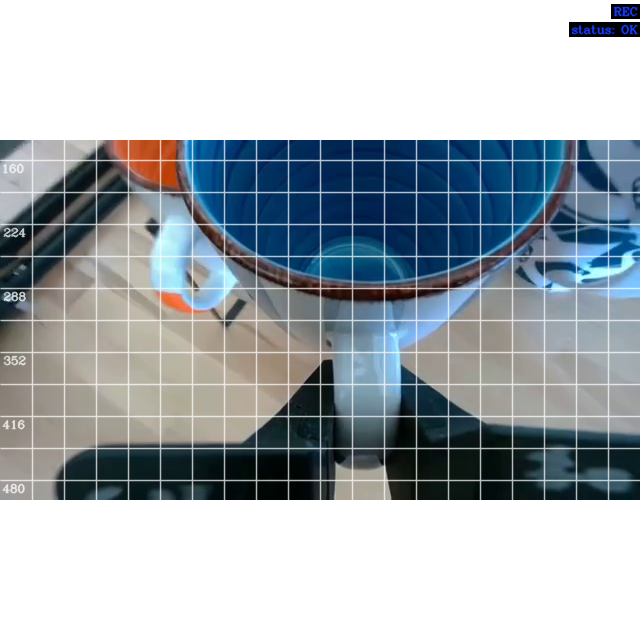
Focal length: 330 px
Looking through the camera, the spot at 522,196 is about 0.078 metres away.
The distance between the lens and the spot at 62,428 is 0.332 metres.
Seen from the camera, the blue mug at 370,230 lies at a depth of 0.148 metres.
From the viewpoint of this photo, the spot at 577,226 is 0.163 metres away.
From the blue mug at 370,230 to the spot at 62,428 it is 0.376 metres.
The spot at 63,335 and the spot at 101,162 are 0.243 metres apart.
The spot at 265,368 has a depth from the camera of 0.352 metres.
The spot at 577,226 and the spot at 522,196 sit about 0.119 metres from each other.
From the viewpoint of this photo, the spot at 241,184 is 0.102 metres away.
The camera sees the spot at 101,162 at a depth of 0.438 metres.
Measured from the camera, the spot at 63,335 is 0.370 metres away.
